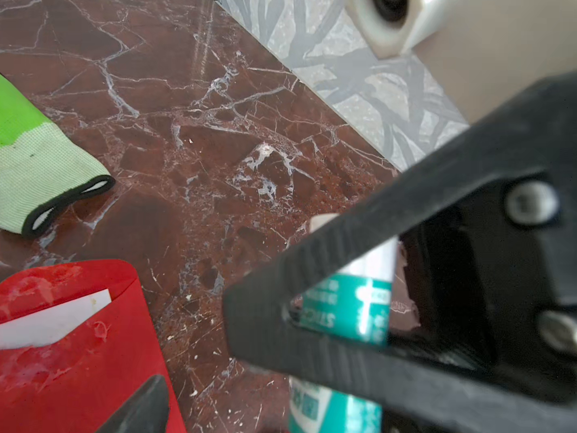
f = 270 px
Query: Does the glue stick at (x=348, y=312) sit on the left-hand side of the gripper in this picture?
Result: No.
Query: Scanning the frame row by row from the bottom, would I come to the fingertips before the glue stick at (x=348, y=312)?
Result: Yes.
